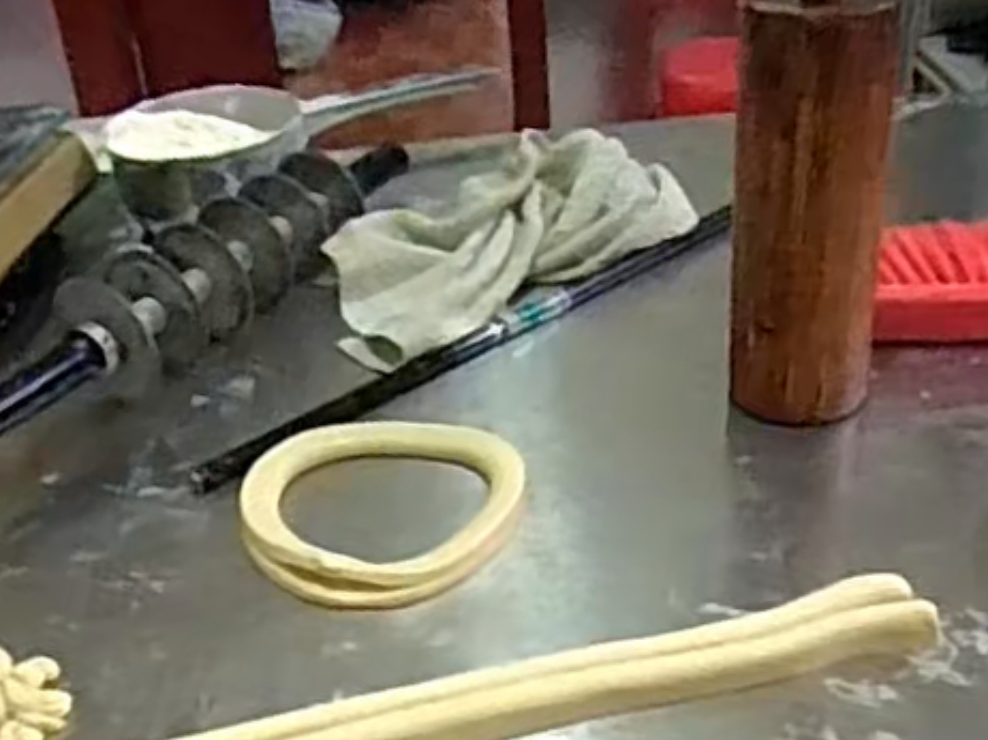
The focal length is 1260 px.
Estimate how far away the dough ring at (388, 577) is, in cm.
68.2
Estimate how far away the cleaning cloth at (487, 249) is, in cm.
89.8
